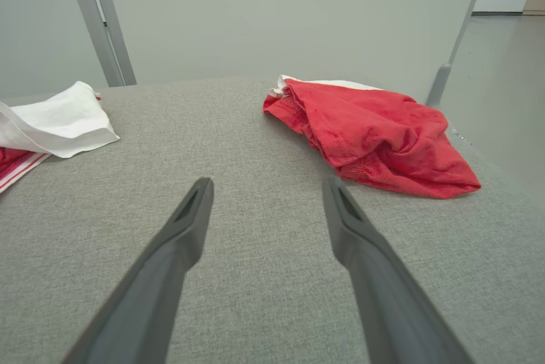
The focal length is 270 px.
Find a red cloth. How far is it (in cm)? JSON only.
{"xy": [374, 131], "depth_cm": 21.1}
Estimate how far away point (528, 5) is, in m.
3.00
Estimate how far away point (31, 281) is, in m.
0.17
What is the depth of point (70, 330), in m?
0.16
